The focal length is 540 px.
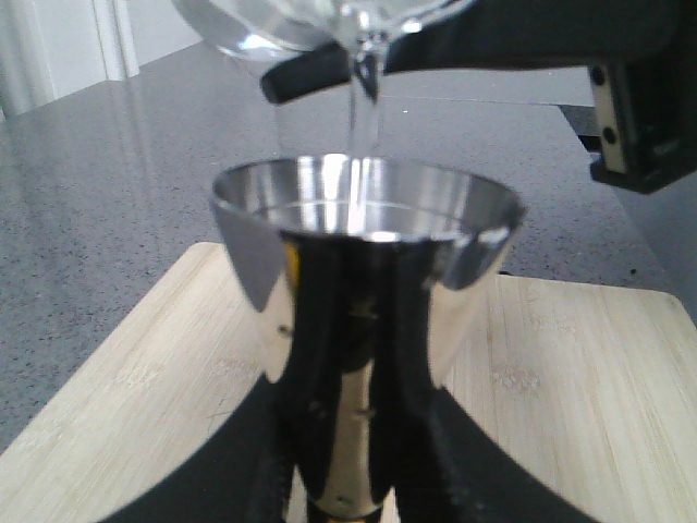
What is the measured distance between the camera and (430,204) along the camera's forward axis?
0.098m

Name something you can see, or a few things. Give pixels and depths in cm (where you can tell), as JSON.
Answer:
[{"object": "jigger", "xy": [365, 218], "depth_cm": 10.4}, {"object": "thin clear stream", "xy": [365, 109]}]

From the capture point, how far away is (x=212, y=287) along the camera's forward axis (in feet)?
0.963

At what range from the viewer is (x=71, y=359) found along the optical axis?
270 millimetres

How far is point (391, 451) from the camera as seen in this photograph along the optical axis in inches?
3.58

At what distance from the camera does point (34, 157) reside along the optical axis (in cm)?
51.2

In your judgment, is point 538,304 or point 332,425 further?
point 538,304

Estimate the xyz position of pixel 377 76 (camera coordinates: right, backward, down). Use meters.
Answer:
(0.005, -0.095, -0.029)

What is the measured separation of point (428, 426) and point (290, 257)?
0.040 m

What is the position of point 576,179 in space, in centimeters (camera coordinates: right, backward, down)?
(20.4, -48.4, -5.4)

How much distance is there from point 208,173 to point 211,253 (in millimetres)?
179

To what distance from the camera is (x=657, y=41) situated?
98 millimetres

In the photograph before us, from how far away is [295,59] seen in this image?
98 mm

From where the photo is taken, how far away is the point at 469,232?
103mm

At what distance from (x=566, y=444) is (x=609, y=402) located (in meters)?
0.033

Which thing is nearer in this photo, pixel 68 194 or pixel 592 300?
pixel 592 300

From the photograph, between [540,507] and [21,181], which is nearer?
[540,507]

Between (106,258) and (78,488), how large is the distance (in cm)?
19.4
